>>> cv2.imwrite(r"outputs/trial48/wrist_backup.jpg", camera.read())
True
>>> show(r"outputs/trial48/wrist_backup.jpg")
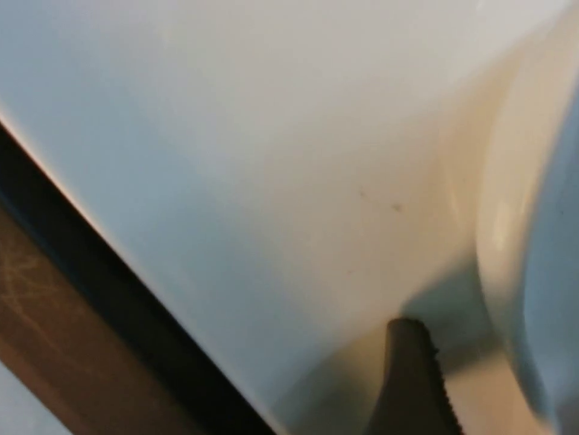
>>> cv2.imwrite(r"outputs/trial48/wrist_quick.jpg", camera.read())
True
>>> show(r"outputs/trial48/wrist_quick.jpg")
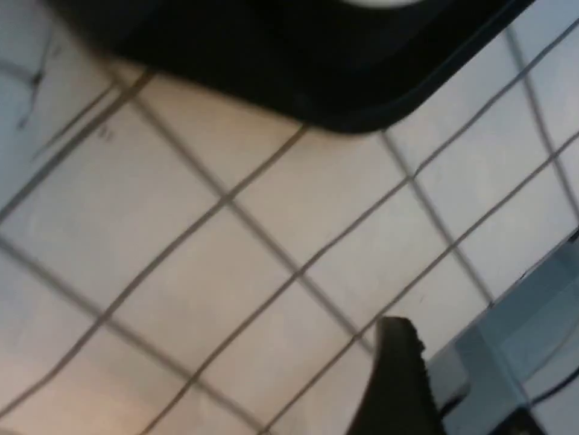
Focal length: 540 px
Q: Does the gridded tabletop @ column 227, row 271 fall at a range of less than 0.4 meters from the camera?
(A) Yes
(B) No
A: A
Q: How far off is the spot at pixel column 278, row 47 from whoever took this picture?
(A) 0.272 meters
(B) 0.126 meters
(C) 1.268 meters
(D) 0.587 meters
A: B
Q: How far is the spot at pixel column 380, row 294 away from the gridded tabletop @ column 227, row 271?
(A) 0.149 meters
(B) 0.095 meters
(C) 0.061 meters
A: C
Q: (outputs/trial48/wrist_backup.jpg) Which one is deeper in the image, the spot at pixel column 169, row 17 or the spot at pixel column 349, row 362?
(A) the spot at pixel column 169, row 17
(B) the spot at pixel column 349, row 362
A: B
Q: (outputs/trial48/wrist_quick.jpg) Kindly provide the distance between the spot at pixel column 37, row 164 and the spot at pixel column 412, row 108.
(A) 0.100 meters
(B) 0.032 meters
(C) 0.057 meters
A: A
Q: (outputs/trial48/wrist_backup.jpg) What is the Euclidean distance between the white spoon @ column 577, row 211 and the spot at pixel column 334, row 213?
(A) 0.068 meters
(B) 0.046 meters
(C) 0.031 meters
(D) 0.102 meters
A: B
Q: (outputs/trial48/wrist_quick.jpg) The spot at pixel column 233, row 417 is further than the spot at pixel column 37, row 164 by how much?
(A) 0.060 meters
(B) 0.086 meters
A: A
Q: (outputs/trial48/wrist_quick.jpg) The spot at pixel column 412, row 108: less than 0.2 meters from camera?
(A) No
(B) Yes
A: B
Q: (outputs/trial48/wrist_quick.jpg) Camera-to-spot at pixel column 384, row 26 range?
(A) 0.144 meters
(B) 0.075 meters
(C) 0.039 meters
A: A
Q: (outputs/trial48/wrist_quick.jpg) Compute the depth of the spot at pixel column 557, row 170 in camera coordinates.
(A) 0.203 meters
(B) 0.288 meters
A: A
